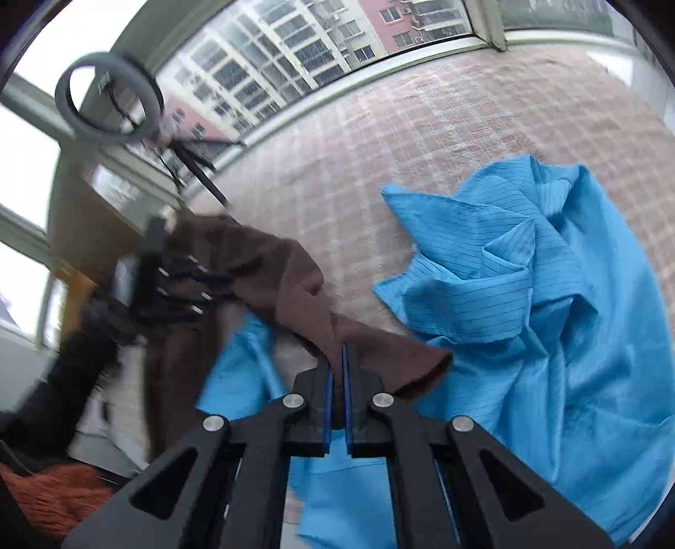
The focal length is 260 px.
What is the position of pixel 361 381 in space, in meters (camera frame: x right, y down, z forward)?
(0.008, 0.037, 0.092)

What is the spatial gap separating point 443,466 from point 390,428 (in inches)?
0.85

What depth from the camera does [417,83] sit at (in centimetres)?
39.4

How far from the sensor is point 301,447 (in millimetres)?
65

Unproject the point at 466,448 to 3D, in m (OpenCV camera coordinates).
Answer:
(0.034, 0.045, 0.053)

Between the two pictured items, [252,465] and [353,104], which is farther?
[353,104]

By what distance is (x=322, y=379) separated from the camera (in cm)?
9.6

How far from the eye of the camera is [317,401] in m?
0.08

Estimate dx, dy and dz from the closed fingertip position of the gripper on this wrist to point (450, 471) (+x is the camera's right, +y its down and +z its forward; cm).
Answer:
(3.0, 1.7, -7.6)

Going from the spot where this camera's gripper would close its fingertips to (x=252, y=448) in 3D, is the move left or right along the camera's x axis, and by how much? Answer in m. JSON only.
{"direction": "left", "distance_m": 0.024}

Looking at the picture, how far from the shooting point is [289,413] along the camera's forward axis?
7.2cm

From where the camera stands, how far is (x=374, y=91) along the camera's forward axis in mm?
438

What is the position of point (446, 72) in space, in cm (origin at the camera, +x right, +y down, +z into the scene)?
(21.8, -42.4, 36.7)

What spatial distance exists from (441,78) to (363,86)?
0.569 feet

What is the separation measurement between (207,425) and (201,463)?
0.01m

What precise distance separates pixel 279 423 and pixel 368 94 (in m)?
0.58

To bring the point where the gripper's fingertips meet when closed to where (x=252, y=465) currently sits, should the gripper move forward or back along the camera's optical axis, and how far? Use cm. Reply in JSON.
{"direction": "back", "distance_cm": 7.9}

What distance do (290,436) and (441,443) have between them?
0.04 meters

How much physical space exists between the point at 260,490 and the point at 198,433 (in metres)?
0.03

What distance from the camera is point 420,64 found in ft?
1.31

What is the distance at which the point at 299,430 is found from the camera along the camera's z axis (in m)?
0.07

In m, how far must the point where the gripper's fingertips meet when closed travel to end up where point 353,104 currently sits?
0.52

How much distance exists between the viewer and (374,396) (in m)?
0.08

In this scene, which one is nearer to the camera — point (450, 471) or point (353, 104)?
point (450, 471)
